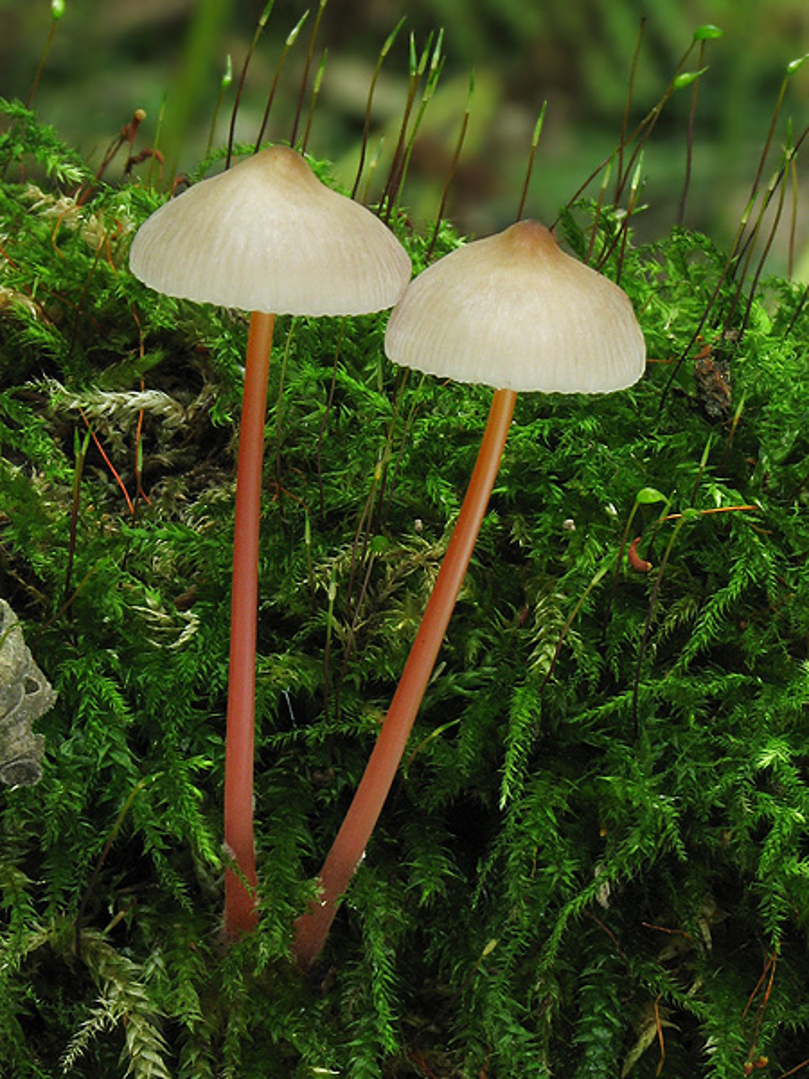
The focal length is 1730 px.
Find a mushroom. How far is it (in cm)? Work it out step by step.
Position in the image: (265, 276)
Edges: (232, 934), (275, 146)
Span in the image = √((275 − 232)² + (934 − 146)²) = 789 px
Actual span ≈ 7.9 cm
Depth = focal length × actual span ÷ span in the image = 1730 × 7.9 ÷ 789 = 17.3 cm
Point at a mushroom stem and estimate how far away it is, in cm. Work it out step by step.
Position in the image: (247, 641)
Edges: (236, 932), (257, 312)
Span in the image = √((257 − 236)² + (932 − 312)²) = 620 px
Actual span ≈ 6.8 cm
Depth = focal length × actual span ÷ span in the image = 1730 × 6.8 ÷ 620 = 19.0 cm
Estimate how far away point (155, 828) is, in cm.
20.4
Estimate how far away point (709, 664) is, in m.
0.221
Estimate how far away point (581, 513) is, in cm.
22.7
